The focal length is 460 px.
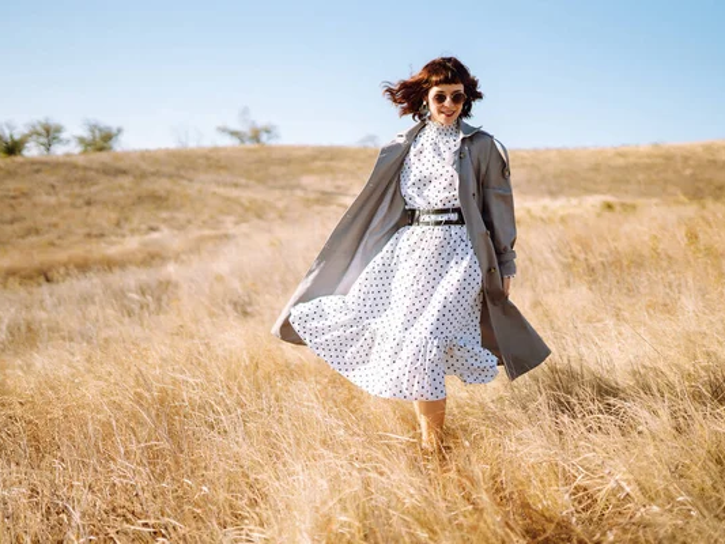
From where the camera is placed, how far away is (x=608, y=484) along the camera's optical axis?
188 cm

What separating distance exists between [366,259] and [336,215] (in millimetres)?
19837

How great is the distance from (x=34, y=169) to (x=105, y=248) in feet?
63.2

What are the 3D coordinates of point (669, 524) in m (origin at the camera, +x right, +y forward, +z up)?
(1.07, 1.60, -0.88)

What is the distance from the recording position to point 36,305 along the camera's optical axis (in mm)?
8164

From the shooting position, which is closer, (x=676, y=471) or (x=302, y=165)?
(x=676, y=471)

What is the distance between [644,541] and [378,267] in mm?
1704

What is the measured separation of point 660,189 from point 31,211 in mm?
34918

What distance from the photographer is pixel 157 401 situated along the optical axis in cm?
316

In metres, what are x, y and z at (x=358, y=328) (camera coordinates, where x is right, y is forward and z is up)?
(-0.02, 2.57, -0.31)

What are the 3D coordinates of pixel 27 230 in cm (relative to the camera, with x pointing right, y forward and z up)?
(-1410, 1941, 175)

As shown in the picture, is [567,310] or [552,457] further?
[567,310]

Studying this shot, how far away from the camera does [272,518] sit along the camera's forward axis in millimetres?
1861

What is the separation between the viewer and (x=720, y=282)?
453cm

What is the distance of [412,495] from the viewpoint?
6.26ft

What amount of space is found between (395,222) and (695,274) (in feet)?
13.5

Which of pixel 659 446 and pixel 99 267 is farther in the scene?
pixel 99 267

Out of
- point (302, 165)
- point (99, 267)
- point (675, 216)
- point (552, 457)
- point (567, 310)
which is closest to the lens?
point (552, 457)

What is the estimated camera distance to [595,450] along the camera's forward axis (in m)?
2.26

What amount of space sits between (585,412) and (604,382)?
64 cm

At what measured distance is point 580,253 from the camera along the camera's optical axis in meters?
6.53

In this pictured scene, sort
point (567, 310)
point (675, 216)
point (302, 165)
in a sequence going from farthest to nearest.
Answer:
point (302, 165)
point (675, 216)
point (567, 310)

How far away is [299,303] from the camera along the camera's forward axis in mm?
2881
